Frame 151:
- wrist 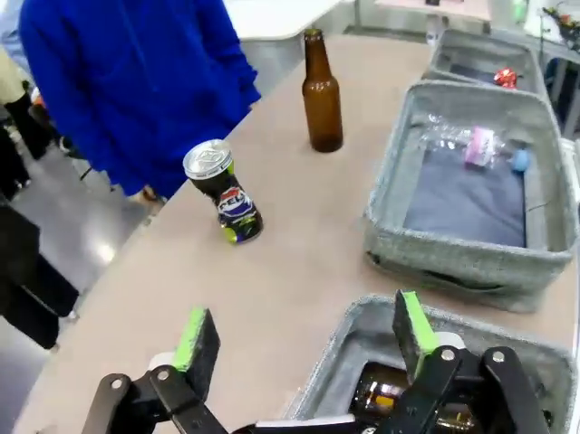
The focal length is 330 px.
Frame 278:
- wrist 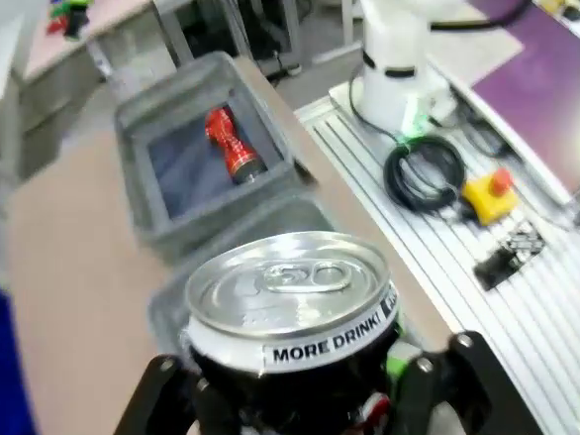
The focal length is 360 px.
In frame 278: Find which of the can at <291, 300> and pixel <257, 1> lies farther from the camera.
Pixel <257, 1>.
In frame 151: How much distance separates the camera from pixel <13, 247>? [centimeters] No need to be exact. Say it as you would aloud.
Eighty-eight centimetres.
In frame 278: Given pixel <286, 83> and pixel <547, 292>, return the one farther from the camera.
Pixel <286, 83>.
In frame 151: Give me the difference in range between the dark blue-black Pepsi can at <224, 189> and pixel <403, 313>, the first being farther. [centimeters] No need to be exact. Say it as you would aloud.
Twenty-three centimetres.
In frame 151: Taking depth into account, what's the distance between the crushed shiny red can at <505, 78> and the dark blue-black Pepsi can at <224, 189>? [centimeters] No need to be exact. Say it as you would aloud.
Fifty-eight centimetres.
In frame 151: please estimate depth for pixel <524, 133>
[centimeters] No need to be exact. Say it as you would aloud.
Forty centimetres.
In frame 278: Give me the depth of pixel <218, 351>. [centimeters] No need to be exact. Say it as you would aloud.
Ten centimetres.
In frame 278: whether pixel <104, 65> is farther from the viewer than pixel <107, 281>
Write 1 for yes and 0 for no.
1
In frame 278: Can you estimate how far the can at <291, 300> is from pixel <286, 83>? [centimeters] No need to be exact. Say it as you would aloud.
One hundred eighty-eight centimetres.
